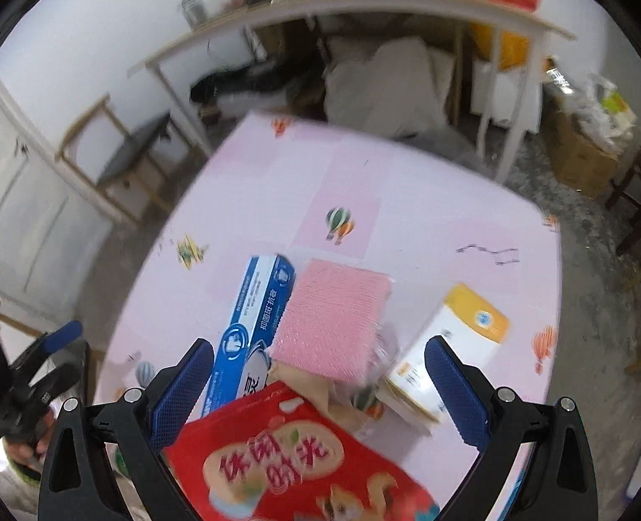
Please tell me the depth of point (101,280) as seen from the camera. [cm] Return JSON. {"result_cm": 110.5}
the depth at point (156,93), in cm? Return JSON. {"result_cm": 97.0}
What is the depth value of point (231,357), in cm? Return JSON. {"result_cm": 24.7}
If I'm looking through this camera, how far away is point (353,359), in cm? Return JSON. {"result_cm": 20.5}
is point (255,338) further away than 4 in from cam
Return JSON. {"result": true}
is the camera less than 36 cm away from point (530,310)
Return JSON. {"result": true}
